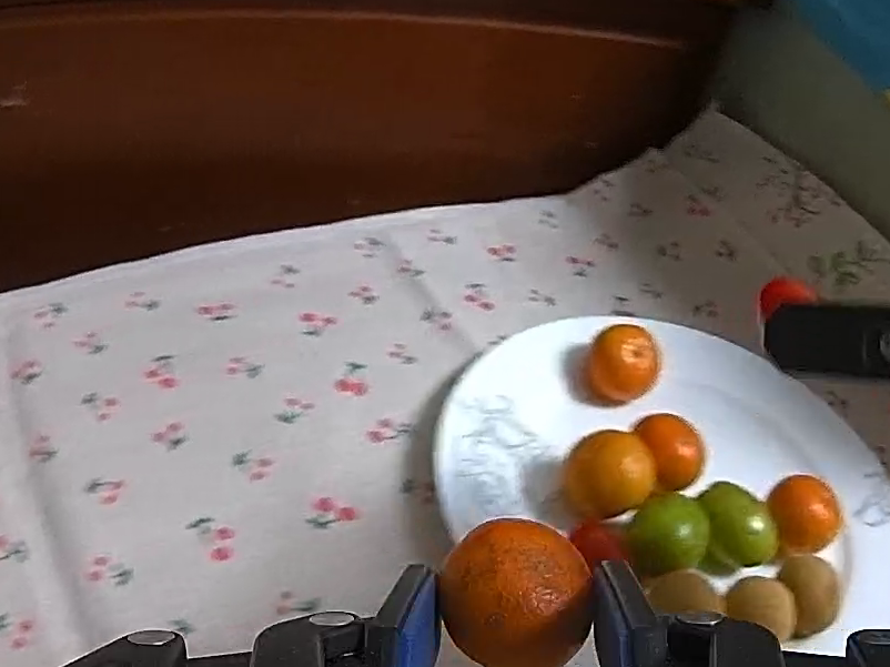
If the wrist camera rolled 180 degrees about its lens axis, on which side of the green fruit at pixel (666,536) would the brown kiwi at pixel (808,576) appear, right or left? left
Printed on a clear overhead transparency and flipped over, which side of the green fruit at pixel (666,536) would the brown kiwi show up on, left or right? left
